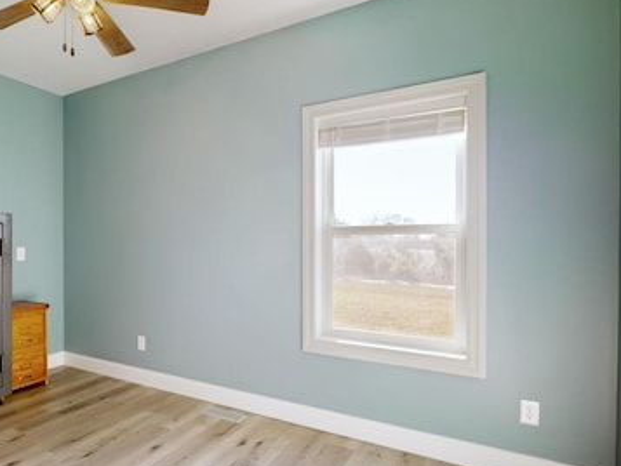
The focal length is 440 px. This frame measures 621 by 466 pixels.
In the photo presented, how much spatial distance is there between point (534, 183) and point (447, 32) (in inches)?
36.1

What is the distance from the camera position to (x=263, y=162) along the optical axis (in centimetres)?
298

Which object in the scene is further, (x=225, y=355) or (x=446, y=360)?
(x=225, y=355)

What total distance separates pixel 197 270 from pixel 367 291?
1.25 metres

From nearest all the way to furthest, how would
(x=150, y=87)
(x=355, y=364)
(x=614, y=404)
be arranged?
(x=614, y=404) < (x=355, y=364) < (x=150, y=87)

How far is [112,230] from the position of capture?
11.5 ft

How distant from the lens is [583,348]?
2306 millimetres

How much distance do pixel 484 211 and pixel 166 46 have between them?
91.8 inches

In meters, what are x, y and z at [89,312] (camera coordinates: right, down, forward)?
(-1.99, 0.71, 3.59)

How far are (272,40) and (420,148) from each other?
122 centimetres

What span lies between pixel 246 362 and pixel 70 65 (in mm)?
2652

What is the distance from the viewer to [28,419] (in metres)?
2.51

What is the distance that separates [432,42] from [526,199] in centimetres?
97

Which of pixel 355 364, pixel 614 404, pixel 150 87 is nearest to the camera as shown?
pixel 614 404

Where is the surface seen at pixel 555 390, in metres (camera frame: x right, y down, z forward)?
(1.12, 0.75, 2.34)

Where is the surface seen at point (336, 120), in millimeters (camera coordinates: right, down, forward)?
(128, -696, 2832)

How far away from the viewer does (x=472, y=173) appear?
8.12 feet

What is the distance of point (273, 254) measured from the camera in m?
2.93

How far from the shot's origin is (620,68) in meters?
2.28

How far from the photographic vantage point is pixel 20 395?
2892mm

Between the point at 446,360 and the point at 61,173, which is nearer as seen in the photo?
the point at 446,360

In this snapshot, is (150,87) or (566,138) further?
(150,87)

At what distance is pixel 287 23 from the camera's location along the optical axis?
9.46 ft
